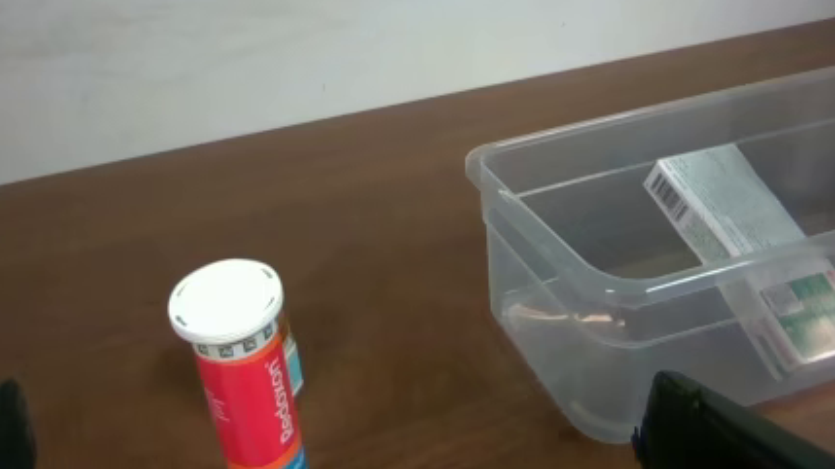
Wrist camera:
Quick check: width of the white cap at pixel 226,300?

Approx. 3.3 cm.

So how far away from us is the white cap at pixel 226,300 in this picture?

Approx. 18.5 cm.

